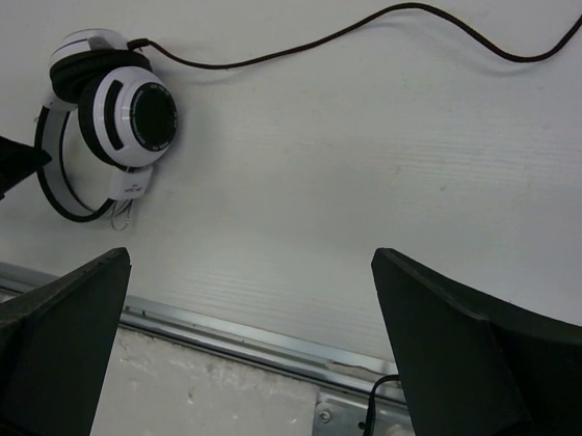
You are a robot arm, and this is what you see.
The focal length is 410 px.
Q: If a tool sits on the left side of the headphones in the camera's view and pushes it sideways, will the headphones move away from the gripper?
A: no
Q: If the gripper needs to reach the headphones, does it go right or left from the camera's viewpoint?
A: left
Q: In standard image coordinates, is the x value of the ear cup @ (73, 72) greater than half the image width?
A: no
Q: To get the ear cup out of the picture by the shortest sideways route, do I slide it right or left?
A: left
